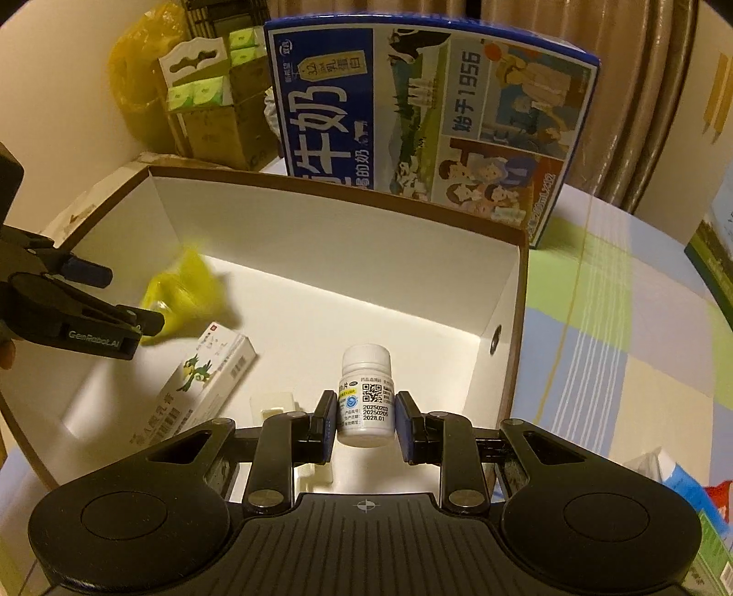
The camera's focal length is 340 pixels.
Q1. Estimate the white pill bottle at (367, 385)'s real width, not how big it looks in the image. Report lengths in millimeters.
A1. around 21 mm

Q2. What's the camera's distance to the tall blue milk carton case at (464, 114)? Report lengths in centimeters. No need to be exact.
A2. around 25 cm

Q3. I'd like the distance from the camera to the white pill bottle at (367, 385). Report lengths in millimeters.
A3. around 133 mm

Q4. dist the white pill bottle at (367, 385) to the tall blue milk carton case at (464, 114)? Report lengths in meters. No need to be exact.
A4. around 0.25 m

